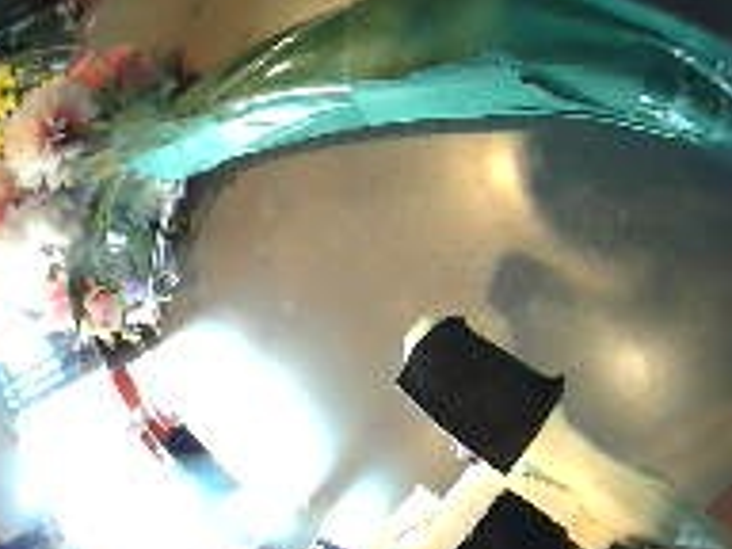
**Depth reading at the point at (x=421, y=223), in m?**
0.118 meters or so.

**What's the z-distance of the point at (x=558, y=223) from the camera, in m?**
It's about 0.090 meters away.

**So how far away from us is the point at (x=608, y=192) in this picture, in m?**
Somewhere near 0.078 meters.

**Hey, which is nearer the camera, the point at (x=249, y=386) or the point at (x=310, y=203)?**
That would be the point at (x=310, y=203).

**How far is it from the point at (x=535, y=257) over to the point at (x=310, y=203), in m?**
I get 0.104 meters.

**Need to know if the point at (x=425, y=272) is further from the camera than the point at (x=535, y=257). (Y/N)**
Y

